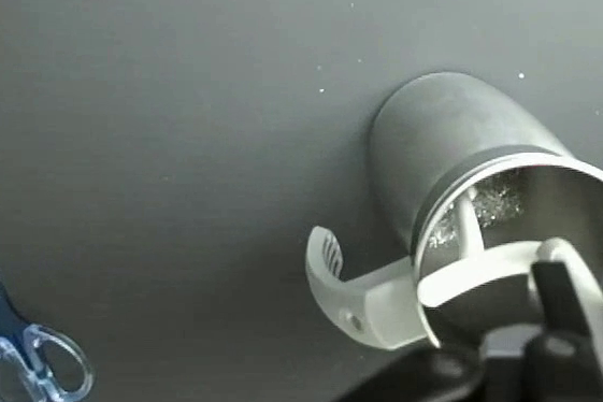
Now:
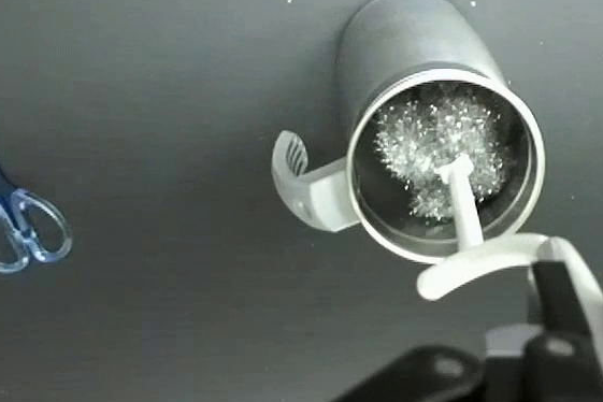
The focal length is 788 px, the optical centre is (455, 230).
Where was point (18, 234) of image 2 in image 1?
[33, 376]
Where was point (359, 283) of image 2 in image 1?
hidden
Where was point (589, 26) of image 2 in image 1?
out of view
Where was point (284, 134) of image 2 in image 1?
[316, 231]
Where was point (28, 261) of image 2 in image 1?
out of view
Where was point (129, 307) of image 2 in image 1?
out of view
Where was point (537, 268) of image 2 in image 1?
on the gripper
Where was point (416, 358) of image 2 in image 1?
on the gripper
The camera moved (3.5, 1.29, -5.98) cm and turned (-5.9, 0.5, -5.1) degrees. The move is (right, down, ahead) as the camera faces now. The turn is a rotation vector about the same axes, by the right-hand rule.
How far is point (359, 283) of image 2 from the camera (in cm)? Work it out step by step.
Match in image 1: hidden, so can't triangulate
Depth ≈ 61.0 cm
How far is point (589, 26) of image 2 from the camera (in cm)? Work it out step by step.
Match in image 1: out of view, so can't triangulate
Depth ≈ 55.1 cm
